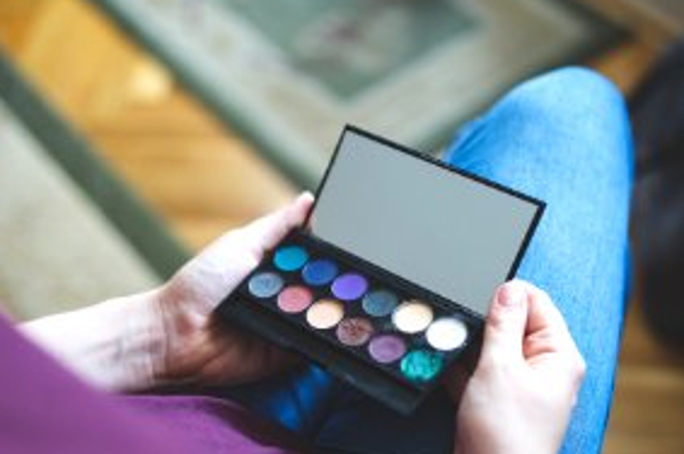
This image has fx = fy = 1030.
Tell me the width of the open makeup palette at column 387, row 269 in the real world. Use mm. 122
